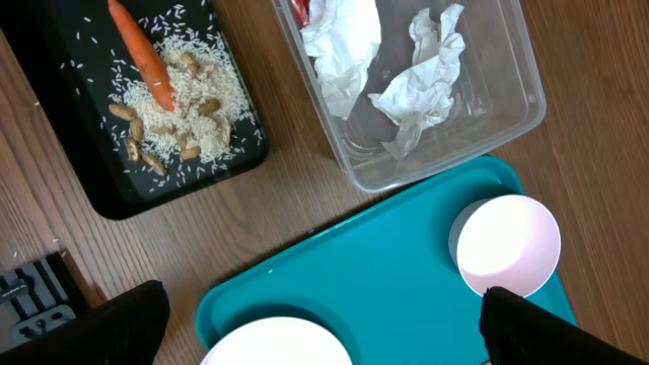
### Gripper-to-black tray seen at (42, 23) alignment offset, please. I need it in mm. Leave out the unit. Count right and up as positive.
[-286, +72]

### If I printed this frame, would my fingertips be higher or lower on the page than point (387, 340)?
higher

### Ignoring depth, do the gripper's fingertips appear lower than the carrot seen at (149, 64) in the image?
yes

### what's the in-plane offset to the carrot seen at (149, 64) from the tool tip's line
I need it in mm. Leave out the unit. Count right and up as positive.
[-173, +36]

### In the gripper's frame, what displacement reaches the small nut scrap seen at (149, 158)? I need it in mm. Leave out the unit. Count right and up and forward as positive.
[-189, -58, +255]

